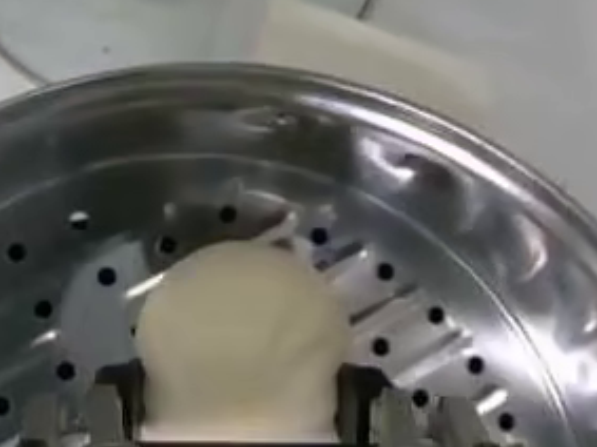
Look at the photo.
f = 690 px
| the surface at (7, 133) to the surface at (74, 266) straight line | 55 mm |
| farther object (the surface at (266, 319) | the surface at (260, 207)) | the surface at (260, 207) |
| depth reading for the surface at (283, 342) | 221 mm |
